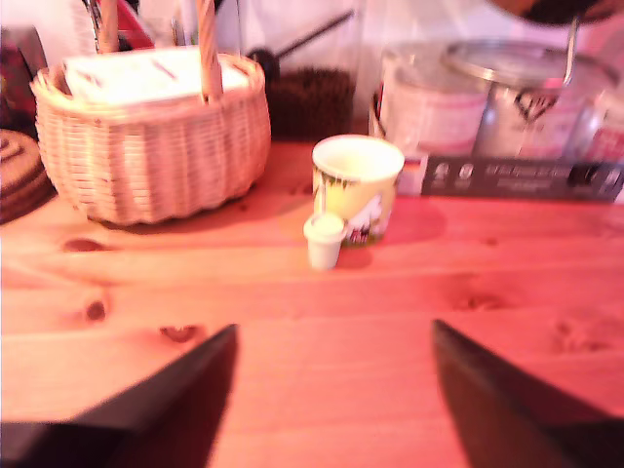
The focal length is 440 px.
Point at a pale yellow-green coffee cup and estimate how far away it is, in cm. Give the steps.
Position in the image: (358, 168)
Endpoints: (358, 136), (358, 244)
Span in the image = 244 - 136 = 108 px
Actual span: about 10.6 cm
Distance = focal length * actual span / span in the image = 440 * 10.6 / 108 = 43.2 cm
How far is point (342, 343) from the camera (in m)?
0.323
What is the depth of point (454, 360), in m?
0.106
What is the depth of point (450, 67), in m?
0.490
